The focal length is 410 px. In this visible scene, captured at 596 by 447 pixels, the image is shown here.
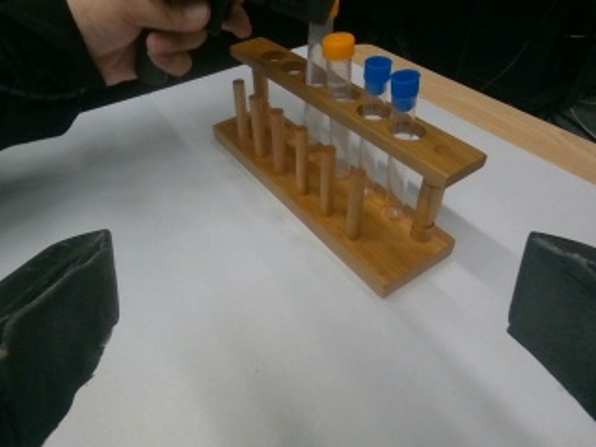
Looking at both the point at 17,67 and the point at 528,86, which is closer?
the point at 17,67

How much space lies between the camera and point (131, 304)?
26.6cm

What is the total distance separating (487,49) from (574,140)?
1141mm

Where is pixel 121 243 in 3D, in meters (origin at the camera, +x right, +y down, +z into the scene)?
(-0.137, 0.015, 0.306)

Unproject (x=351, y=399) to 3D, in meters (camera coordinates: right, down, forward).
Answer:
(0.029, 0.096, 0.222)

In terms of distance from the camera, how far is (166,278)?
28.1 cm

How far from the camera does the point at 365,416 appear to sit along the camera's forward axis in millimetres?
216

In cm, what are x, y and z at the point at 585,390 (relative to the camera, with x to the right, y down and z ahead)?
(5.0, 2.9, 7.4)

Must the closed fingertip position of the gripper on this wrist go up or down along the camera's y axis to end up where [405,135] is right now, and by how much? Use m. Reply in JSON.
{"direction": "up", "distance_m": 0.062}

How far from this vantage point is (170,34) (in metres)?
0.27

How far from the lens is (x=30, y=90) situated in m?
0.28

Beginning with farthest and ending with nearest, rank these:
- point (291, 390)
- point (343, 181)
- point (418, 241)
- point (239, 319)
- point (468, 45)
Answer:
1. point (468, 45)
2. point (343, 181)
3. point (418, 241)
4. point (239, 319)
5. point (291, 390)

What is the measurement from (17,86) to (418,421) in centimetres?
33.1

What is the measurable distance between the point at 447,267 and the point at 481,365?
72mm

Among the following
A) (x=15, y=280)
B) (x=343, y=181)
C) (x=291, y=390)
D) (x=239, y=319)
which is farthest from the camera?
(x=343, y=181)

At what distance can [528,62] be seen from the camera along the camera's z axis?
4.560 feet

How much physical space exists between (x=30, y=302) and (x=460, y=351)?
0.781ft

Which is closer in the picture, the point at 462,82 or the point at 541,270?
the point at 541,270

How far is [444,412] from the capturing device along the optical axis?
0.717 ft

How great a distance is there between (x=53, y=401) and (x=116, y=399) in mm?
181

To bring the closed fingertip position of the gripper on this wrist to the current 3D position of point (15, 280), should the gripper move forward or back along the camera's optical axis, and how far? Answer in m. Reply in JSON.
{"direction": "back", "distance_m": 0.047}

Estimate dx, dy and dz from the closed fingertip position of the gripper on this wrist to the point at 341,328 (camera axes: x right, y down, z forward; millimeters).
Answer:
(26, 59, 141)

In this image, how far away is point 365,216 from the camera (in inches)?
11.98

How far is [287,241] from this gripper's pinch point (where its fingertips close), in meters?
0.20

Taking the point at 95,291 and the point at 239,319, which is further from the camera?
the point at 239,319

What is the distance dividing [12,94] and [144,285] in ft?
0.54

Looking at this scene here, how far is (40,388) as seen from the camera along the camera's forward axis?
0.201 feet
